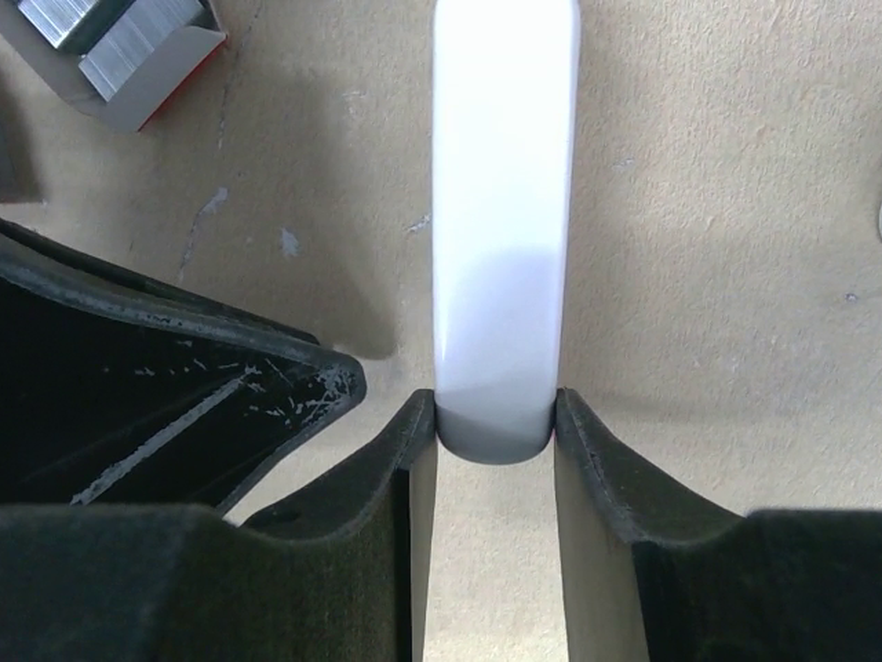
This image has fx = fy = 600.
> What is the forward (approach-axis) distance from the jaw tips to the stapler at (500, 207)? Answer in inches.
0.5 inches
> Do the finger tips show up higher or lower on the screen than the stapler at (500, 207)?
lower
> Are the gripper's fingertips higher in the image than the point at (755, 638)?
yes
